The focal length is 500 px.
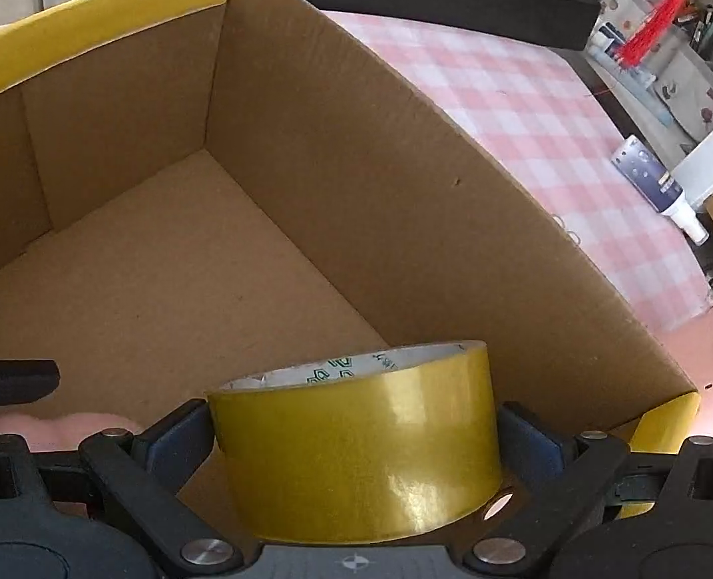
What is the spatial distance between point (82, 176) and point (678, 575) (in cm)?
23.9

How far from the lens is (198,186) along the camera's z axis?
24.4 centimetres

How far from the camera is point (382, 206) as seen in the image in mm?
186

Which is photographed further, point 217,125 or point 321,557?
point 217,125

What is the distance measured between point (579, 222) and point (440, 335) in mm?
200

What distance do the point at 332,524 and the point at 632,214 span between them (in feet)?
1.239

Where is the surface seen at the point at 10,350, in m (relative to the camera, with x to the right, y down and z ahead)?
(-0.150, 0.026, 0.177)

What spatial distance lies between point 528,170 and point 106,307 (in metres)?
0.295

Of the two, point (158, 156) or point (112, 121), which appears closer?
point (112, 121)

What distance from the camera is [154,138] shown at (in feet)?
0.709

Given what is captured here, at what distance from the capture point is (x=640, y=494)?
3.10 inches

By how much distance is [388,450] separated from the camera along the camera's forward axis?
101 mm

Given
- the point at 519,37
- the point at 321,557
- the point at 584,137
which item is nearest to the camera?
the point at 321,557

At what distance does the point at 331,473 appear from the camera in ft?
0.330

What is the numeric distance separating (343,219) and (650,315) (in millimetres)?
252

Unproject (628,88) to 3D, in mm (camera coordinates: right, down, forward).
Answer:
(328, -242, 499)

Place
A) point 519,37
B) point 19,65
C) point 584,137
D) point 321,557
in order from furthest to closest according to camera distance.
point 519,37 > point 584,137 > point 19,65 > point 321,557

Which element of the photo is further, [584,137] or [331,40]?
[584,137]

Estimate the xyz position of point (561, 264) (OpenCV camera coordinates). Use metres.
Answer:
(0.063, -0.008, 0.144)

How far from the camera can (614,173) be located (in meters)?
0.390

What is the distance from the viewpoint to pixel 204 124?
9.41 inches

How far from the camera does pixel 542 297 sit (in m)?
0.154

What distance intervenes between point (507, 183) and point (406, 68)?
0.254 metres
